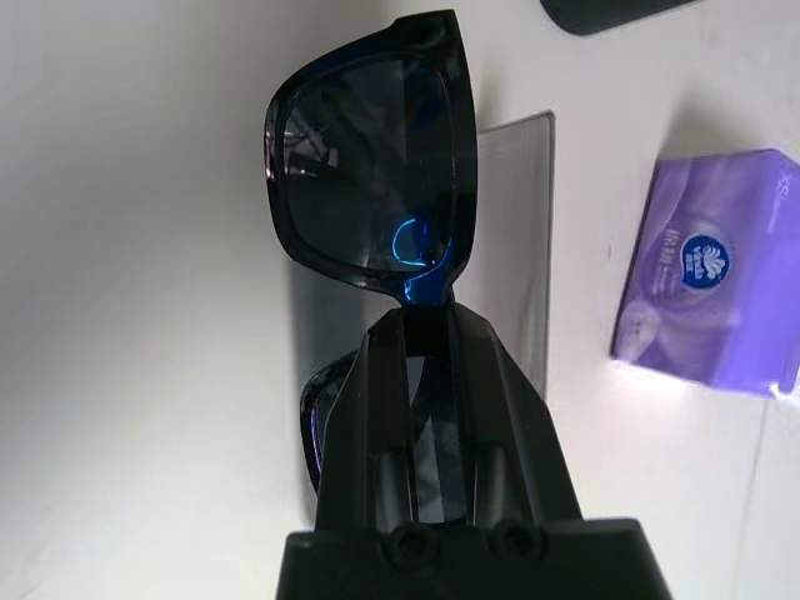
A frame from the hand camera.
Width of the black sunglasses please. Tell me briefly.
Answer: Probably around 5.2 cm.
Camera-to-black sunglasses range? Answer in a sentence.
Answer: It's about 11.8 cm away.
